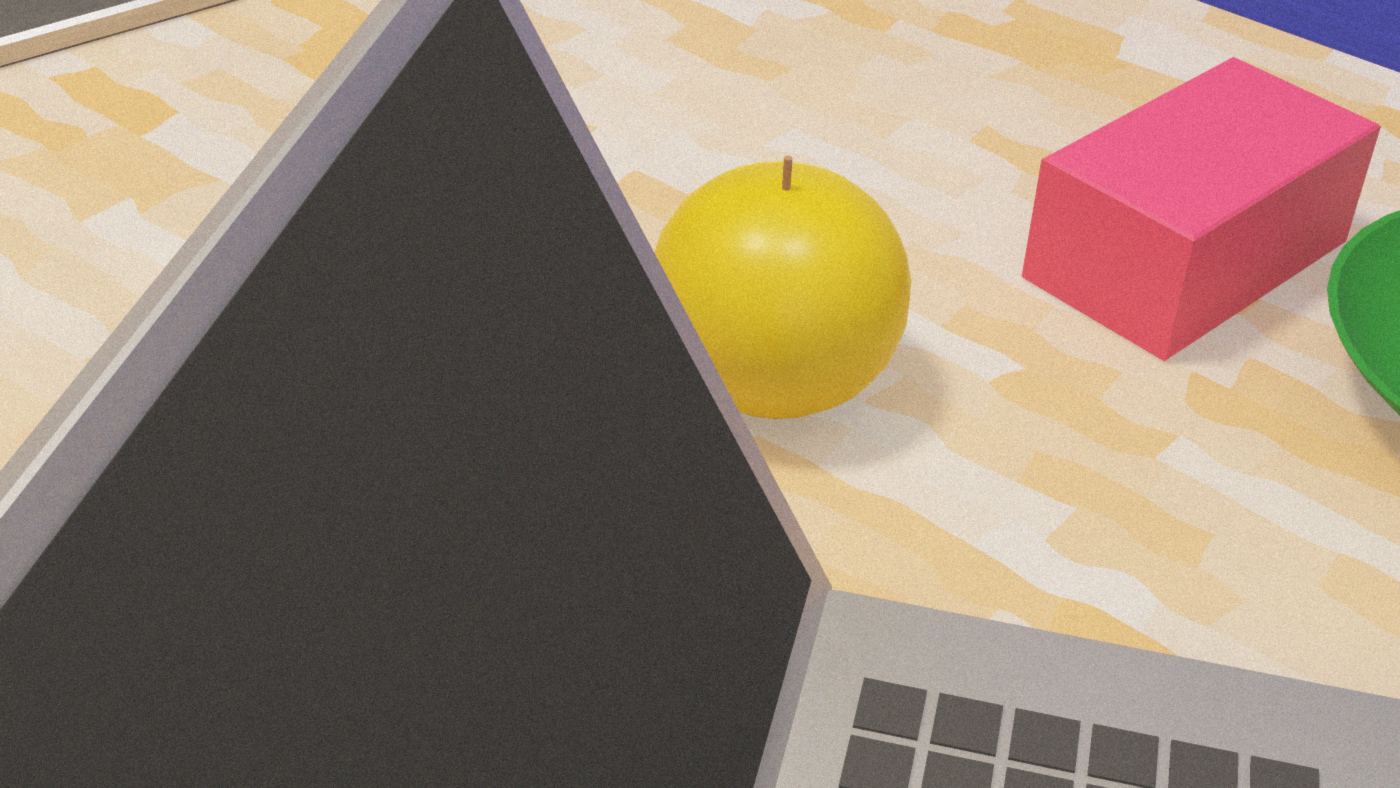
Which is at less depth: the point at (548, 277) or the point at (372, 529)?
the point at (372, 529)

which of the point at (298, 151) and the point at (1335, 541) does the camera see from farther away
the point at (1335, 541)

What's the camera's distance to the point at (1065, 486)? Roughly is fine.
54 centimeters

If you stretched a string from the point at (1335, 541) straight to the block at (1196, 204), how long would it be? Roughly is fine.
11 centimeters

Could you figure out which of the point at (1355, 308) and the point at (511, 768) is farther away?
the point at (1355, 308)

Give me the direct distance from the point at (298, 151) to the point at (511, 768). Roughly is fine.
12 centimeters

